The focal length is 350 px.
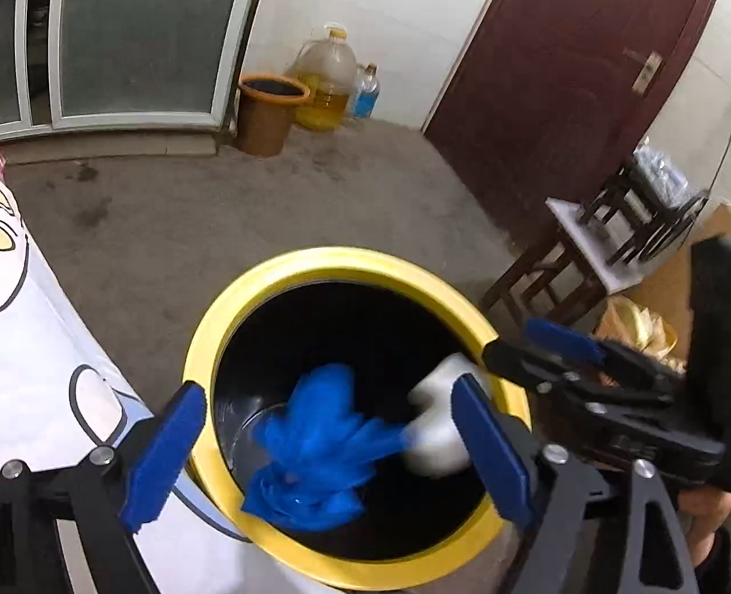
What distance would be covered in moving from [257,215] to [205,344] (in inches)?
34.33

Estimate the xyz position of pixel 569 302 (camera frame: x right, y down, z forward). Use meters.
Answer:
(0.554, 0.017, 0.833)

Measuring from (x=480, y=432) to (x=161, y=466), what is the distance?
0.091m

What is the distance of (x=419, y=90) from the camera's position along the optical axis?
1.713m

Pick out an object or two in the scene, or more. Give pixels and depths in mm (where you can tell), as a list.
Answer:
- yellow bin (272, 276): 262 mm
- limp blue glove (322, 437)

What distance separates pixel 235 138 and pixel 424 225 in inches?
31.14

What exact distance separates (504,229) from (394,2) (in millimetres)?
1218

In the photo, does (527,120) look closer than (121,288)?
No

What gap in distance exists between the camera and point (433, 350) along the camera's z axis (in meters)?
0.345

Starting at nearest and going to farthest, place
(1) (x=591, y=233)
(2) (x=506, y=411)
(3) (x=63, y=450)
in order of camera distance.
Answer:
(3) (x=63, y=450)
(2) (x=506, y=411)
(1) (x=591, y=233)

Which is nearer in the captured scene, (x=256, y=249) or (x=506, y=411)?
(x=506, y=411)

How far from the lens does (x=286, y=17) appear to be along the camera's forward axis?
1.163 metres

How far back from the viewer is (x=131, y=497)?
5.6 cm

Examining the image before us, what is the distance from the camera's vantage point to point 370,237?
3.745 feet

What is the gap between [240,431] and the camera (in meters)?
0.305

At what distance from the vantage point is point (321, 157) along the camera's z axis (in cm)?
133.7

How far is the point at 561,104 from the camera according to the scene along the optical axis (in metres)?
1.121

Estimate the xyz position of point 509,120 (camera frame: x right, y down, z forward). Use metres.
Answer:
(0.689, -0.806, 1.383)
